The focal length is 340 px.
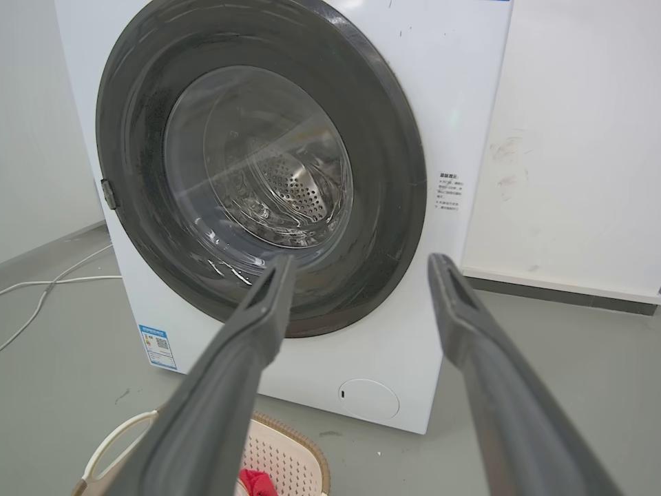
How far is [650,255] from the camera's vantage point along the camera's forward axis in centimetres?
90.0

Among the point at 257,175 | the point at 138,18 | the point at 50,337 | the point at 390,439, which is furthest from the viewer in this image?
the point at 50,337

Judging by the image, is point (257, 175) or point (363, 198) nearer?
point (363, 198)

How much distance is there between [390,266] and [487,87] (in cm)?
24.0

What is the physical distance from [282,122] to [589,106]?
805 mm

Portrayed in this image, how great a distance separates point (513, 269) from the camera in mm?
1026

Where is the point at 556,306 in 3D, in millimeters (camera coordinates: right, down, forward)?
(710, 186, 1013)

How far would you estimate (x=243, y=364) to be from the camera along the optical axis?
0.080m

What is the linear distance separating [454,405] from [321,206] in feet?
1.725

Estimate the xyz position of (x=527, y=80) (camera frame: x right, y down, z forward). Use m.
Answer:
(0.497, -0.424, 0.812)

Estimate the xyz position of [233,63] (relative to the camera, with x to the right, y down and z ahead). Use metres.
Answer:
(-0.123, -0.234, 0.436)

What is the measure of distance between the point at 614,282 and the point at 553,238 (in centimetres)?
24.4

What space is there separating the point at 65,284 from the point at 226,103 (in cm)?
101.8

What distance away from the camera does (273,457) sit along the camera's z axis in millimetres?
543

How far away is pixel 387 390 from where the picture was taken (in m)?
0.604

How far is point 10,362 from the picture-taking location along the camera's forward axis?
838 mm

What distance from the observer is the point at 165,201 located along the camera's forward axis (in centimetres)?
56.6

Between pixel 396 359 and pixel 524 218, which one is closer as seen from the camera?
pixel 396 359

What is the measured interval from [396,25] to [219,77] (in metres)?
0.243

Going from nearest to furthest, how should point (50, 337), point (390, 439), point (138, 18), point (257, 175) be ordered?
point (138, 18) < point (257, 175) < point (390, 439) < point (50, 337)

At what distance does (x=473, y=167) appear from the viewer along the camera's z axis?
400 millimetres

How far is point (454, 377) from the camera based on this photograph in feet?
2.545
